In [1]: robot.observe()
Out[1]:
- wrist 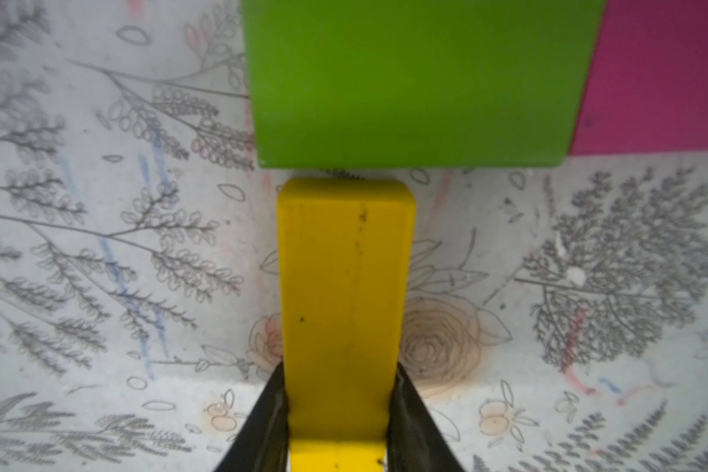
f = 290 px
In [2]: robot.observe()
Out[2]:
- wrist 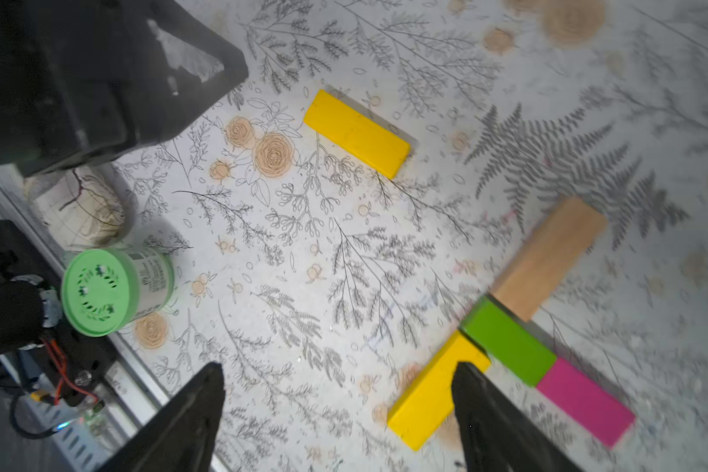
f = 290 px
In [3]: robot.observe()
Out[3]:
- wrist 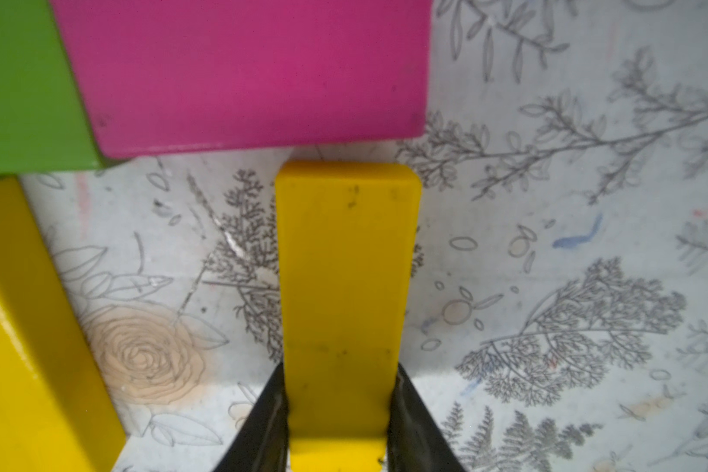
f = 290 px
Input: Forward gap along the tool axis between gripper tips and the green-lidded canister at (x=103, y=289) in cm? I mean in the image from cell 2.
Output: 12.6 cm
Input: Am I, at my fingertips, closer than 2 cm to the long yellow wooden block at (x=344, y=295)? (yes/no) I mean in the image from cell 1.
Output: no
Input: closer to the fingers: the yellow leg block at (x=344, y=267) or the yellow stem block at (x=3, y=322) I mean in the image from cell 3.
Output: the yellow leg block
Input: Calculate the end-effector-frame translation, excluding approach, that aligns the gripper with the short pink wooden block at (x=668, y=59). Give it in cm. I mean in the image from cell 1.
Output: right by 5.8 cm / up by 8.7 cm
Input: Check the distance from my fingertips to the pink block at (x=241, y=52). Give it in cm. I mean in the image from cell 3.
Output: 9.0 cm
